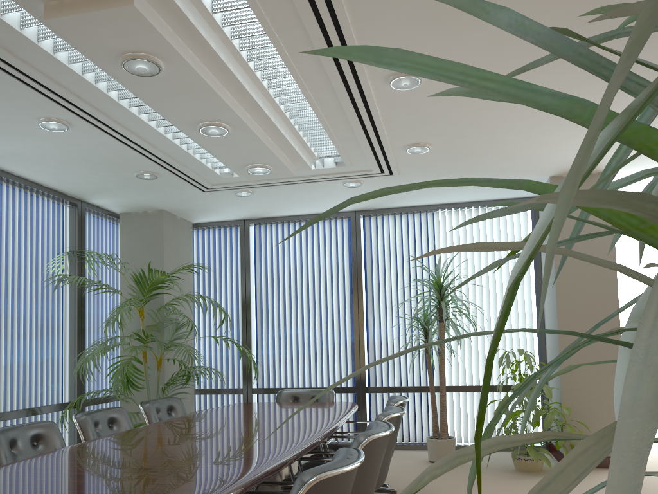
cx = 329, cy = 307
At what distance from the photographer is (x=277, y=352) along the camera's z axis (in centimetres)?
754

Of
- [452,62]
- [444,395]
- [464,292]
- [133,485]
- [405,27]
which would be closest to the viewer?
[452,62]

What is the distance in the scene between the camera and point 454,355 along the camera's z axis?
255 inches

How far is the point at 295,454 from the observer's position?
10.0 ft

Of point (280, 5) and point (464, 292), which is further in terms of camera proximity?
point (464, 292)

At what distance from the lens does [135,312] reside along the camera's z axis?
697cm

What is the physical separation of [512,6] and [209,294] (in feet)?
18.8

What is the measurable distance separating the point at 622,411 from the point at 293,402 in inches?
220

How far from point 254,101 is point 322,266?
12.6ft

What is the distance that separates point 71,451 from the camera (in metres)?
3.23

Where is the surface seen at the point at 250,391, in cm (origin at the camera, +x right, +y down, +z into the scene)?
(-104, 111, 748)

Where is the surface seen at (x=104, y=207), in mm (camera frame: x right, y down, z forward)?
(-2696, -1198, 6802)

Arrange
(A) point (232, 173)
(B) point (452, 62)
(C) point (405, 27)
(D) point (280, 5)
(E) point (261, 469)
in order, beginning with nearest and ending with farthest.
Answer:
1. (B) point (452, 62)
2. (E) point (261, 469)
3. (D) point (280, 5)
4. (C) point (405, 27)
5. (A) point (232, 173)

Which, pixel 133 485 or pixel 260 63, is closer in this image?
pixel 133 485

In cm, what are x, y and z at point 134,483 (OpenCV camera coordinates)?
(-83, 75, 242)

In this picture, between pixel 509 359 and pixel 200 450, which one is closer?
pixel 200 450

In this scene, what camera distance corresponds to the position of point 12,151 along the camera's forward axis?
4.84 metres

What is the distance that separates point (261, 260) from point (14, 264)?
121 inches

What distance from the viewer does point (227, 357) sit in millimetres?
7744

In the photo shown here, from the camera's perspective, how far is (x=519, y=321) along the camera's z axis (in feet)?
22.8

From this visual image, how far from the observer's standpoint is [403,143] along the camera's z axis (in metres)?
4.90

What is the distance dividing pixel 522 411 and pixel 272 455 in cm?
356

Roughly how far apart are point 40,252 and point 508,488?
5.20 metres
